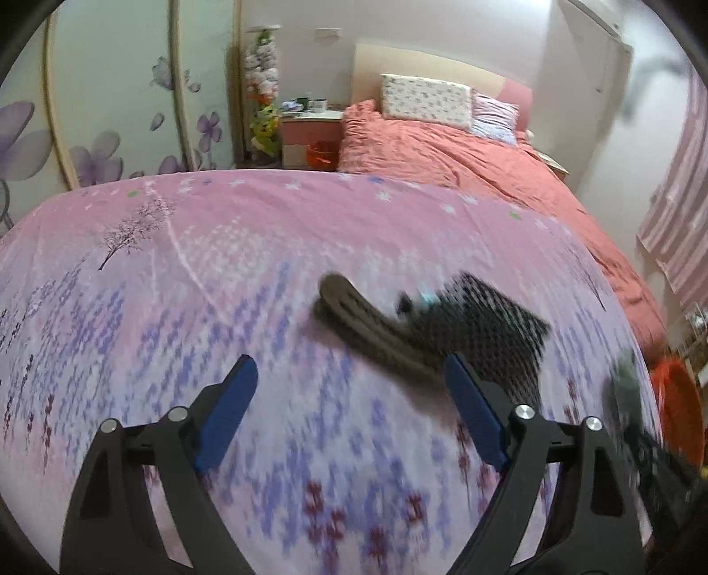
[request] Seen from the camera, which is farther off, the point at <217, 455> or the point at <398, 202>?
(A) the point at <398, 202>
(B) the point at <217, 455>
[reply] A
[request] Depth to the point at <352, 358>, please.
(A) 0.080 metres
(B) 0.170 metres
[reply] B
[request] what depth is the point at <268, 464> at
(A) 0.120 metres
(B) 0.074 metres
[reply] A
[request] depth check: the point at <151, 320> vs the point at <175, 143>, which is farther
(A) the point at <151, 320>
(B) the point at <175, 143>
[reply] B
